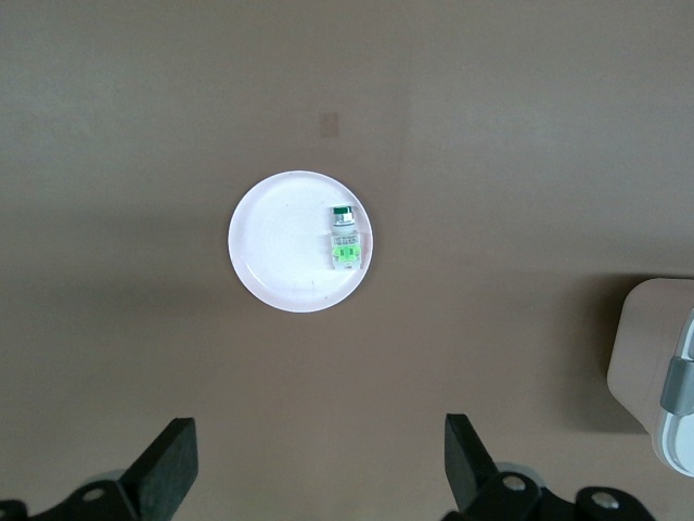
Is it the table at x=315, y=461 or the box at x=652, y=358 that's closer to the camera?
box

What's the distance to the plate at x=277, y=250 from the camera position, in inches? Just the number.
21.9

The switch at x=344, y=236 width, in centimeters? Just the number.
3.6

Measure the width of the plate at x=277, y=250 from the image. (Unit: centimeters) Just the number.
18.8

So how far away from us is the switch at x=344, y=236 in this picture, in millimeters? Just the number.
531

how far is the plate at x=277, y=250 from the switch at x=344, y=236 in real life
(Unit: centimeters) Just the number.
9.4

